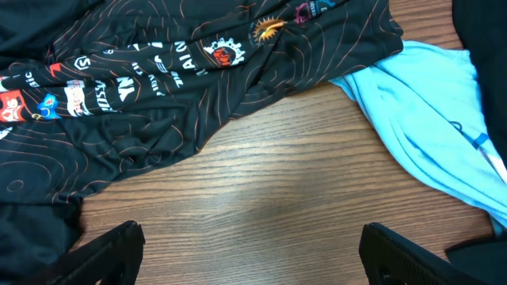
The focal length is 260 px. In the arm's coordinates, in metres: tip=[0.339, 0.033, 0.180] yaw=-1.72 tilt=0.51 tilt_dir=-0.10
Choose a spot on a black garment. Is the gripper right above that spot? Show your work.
Black garment: pixel (227, 55)
Spot straight below the gripper: (256, 187)
Gap right in the picture: about -0.032 m
Gap up in the picture: about 0.146 m
Picture right, in the arm's axes = (cos(yaw), sin(yaw)) = (cos(-1.72), sin(-1.72)) = (-0.149, -0.989)
Picture up, in the arm's axes = (-sin(yaw), cos(yaw)) = (0.989, -0.149)
Move = gap right * picture right + gap up * picture up = -0.032 * (-0.149, -0.989) + 0.146 * (0.989, -0.149) = (0.149, 0.010) m
Goal = tip + move = (0.339, 0.033) + (0.149, 0.010) = (0.488, 0.043) m
Length of the move = sqrt(0.149^2 + 0.010^2) = 0.149 m
Lined up (within 0.02 m)? 0.149 >= 0.02, so no
